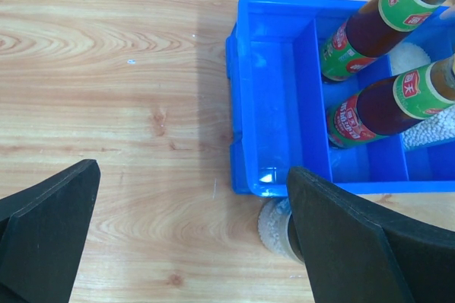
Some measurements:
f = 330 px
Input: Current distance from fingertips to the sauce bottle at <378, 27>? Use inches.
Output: Around 9.6 inches
